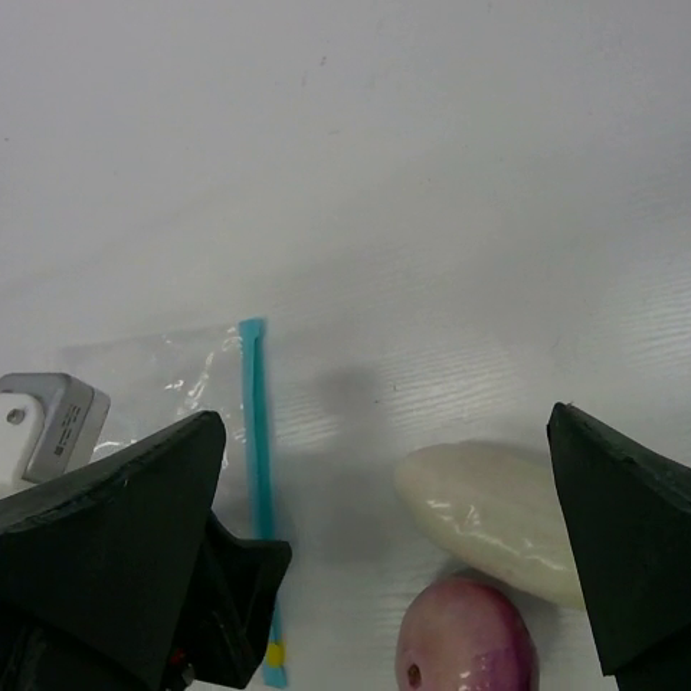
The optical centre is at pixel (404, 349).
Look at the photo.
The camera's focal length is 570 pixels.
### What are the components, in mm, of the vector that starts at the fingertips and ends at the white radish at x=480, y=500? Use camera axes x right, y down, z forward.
(40, 50, 113)

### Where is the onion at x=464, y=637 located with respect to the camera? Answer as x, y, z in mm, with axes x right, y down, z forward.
(26, 127, 249)

